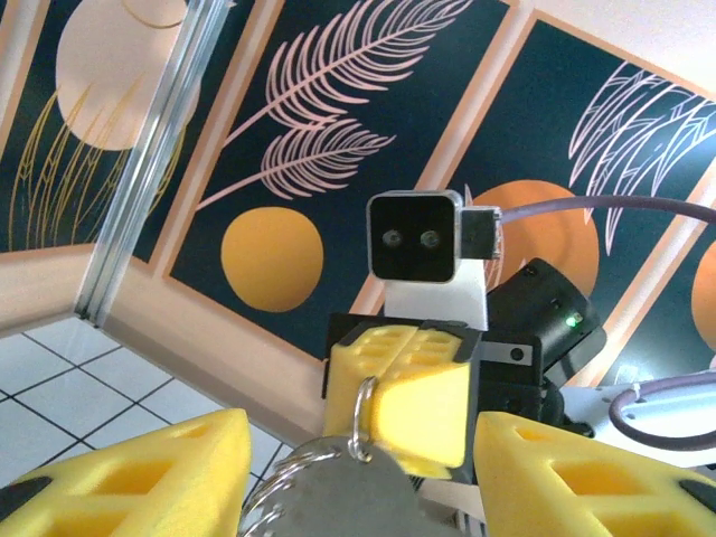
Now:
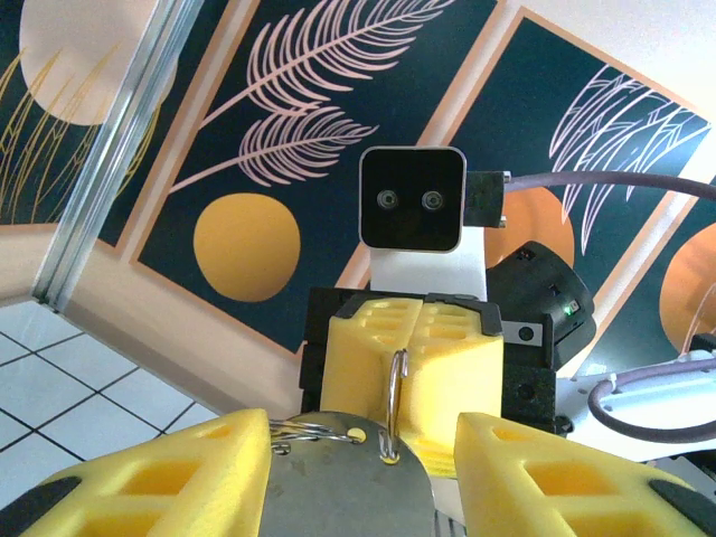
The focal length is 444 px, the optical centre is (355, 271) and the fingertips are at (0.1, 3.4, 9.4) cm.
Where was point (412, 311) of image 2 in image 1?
[403, 338]
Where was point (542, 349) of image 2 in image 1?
[531, 368]
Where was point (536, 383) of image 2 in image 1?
[524, 398]
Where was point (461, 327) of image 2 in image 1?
[439, 354]
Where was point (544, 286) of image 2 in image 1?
[546, 301]
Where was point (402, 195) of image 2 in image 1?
[404, 234]
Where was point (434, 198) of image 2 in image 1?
[432, 237]
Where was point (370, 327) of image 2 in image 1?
[363, 354]
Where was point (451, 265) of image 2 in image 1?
[451, 292]
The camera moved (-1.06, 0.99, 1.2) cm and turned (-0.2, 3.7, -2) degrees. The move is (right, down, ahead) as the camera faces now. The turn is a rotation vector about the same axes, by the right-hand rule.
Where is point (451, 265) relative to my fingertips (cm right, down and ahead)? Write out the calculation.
In image 1: (451, 292)
Lens distortion: small
With the camera's turn undone = (451, 292) rotated by (0.2, -3.7, 2) degrees = (421, 293)
Shift in x = 421 - 451 = -30 px
Pixels from centre = 421 - 355 = 66 px
Depth = (focal length * move right - pixels from centre * move ahead) / shift = (444 * (-1.06) - 66 * 1.2) / (-30) = (-470.64 - 79.2) / (-30) = -549.84 / (-30) = 18.3 cm
Right of the camera = (x - centre x) * depth / focal length = (451 - 355) * 18.3 / 444 = 4.0 cm
Down from the camera = (y - centre y) * depth / focal length = (265 - 271) * 18.3 / 444 = -0.2 cm
Offset = (right, down, depth) - fingertips = (4.0, -0.2, 18.3) - (0.1, 3.4, 9.4) = (3.9, -3.6, 8.9) cm
Would closing now pinch that exact spot? no
